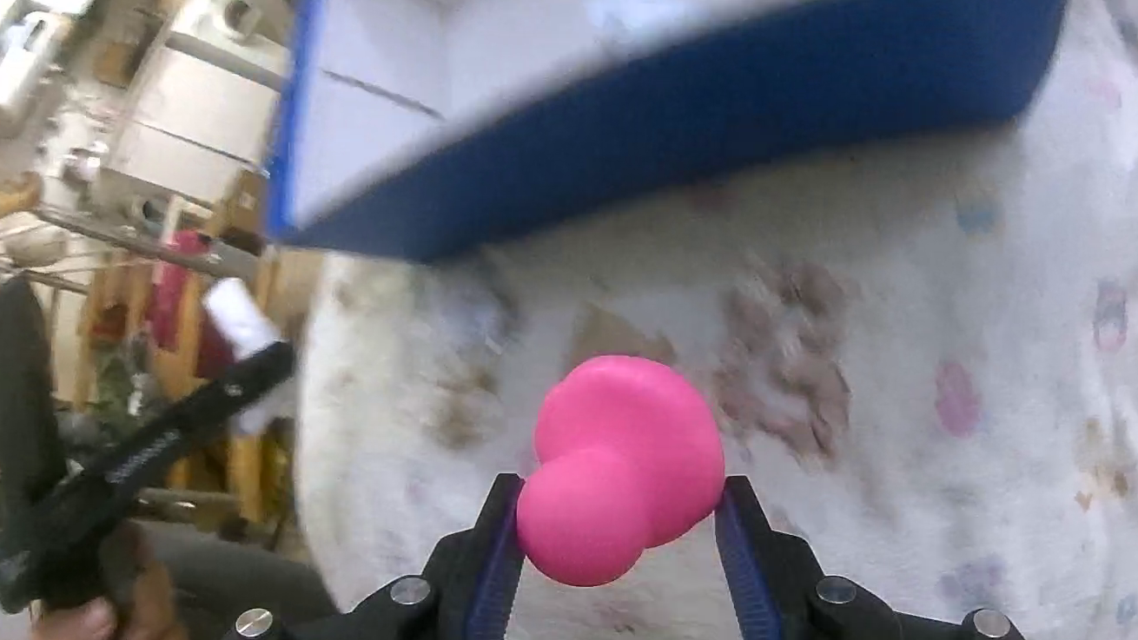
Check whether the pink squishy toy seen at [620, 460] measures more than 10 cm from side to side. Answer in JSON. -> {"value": false}
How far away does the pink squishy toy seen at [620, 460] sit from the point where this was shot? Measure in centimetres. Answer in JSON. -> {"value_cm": 10.7}
